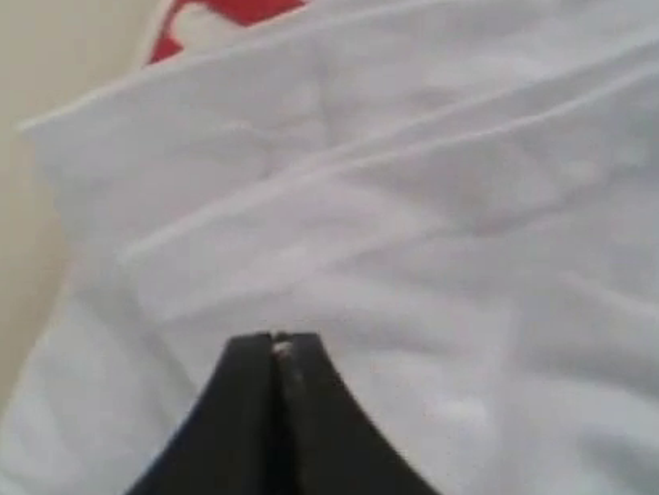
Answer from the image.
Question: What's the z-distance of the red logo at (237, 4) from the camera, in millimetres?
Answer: I'd estimate 204 millimetres.

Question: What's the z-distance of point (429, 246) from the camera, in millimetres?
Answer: I'd estimate 198 millimetres.

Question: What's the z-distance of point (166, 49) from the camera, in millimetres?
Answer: I'd estimate 213 millimetres.

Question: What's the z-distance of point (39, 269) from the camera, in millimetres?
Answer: I'd estimate 243 millimetres.

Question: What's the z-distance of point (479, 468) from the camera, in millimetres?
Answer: I'd estimate 201 millimetres.

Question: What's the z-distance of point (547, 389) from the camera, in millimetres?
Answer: I'd estimate 193 millimetres.

